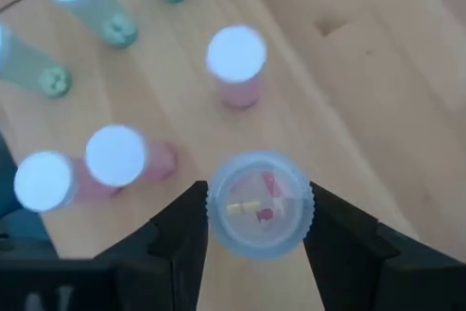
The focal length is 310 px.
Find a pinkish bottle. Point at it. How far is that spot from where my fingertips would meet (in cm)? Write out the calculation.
Where the fingertips would meet: at (258, 193), depth: about 10.9 cm
Pinkish bottle: at (236, 52), depth: about 13.6 cm
Forward = object depth - fingertip depth = 13.6 - 10.9 = 2.7 cm
Right of the fingertips: about -0.7 cm
Down from the fingertips: about -5.8 cm
Total distance = sqrt(forward^2 + right^2 + down^2) = sqrt(2.7^2 + (-0.7)^2 + (-5.8)^2) = 6.4 cm
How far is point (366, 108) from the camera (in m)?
0.234
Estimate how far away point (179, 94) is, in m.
0.201
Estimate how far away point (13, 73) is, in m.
0.161
